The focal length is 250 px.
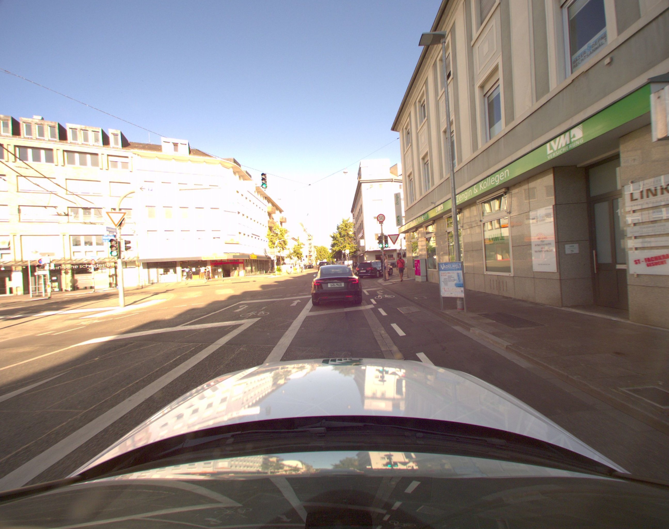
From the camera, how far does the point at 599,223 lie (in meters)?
5.61

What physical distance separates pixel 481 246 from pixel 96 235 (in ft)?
128

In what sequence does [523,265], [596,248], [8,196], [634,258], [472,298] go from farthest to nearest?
[8,196], [472,298], [523,265], [596,248], [634,258]

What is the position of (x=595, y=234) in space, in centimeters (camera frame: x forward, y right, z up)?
(569, 584, 64)

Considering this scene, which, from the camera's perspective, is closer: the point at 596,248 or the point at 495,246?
the point at 596,248

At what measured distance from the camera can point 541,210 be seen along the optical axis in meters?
6.21

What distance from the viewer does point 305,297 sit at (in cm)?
1151

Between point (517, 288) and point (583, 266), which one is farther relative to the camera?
point (517, 288)

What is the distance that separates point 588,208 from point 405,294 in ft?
18.8

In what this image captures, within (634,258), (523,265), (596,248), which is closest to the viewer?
(634,258)

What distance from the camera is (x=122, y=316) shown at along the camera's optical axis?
378 inches

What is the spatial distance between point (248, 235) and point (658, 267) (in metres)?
42.6

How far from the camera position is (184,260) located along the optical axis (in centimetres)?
3113

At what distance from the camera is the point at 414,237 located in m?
17.3

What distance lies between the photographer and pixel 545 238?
6.13 meters

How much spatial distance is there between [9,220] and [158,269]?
13.9 meters

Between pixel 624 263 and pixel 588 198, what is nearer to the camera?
pixel 624 263

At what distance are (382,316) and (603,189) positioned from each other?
18.6 ft

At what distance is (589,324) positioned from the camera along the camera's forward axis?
4.49m

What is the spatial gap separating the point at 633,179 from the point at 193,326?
9.71m

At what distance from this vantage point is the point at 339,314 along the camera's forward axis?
7443 millimetres

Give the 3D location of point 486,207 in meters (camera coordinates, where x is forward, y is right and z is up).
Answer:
(8.84, 5.22, 1.93)

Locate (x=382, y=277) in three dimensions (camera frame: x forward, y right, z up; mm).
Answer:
(20520, 3508, -1175)
